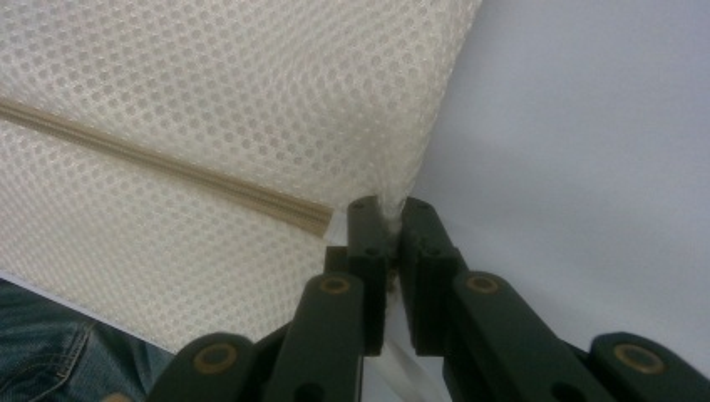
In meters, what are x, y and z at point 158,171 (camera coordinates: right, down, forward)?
(-0.065, -0.010, 0.119)

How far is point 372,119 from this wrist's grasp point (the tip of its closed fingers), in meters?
0.03

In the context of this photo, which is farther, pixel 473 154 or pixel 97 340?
pixel 97 340

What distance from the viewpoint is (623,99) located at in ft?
0.38

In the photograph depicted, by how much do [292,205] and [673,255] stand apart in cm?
12.9

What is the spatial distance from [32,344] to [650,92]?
36.2 centimetres

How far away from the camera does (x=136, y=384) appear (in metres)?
0.25

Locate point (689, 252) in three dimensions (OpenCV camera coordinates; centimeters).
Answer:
(11.2, 1.7, 12.1)

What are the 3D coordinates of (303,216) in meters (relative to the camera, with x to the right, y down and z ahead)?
(-0.015, 0.005, 0.111)

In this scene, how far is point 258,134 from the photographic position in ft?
0.36

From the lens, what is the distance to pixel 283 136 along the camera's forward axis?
0.348 ft

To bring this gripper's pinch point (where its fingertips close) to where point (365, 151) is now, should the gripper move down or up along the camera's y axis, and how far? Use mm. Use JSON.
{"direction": "up", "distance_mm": 20}

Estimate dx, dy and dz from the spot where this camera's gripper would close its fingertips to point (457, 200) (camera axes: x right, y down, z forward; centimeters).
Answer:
(2.9, -0.7, 1.9)

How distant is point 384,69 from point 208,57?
55mm

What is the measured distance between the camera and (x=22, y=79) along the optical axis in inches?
5.09

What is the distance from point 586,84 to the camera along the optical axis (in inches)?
4.55

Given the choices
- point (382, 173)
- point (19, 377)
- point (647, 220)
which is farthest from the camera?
point (19, 377)

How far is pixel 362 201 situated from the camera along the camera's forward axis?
0.10 m

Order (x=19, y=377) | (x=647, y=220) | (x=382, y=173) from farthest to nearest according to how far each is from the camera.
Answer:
(x=19, y=377)
(x=647, y=220)
(x=382, y=173)

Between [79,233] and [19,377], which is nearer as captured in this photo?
[79,233]

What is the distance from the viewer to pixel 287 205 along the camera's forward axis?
0.11 meters

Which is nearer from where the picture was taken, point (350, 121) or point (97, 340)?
point (350, 121)

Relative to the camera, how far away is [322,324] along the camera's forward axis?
60 mm

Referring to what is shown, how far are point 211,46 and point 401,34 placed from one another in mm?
57

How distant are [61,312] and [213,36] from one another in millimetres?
253

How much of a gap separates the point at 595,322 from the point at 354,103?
0.12 meters

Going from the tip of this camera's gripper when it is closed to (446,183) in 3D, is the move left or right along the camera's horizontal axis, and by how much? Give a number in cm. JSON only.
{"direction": "right", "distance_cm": 2.4}
